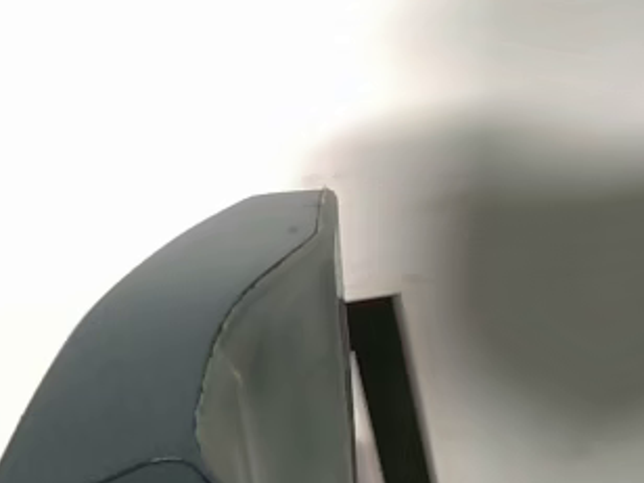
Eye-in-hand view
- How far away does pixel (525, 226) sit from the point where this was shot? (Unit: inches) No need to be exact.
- Around 9 inches
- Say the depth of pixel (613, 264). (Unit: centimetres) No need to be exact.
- Around 23 centimetres
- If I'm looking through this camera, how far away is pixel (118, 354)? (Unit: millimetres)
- Around 87 millimetres
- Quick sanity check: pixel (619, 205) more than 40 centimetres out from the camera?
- No
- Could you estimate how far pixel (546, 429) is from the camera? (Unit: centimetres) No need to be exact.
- Around 26 centimetres
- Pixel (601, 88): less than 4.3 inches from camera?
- No
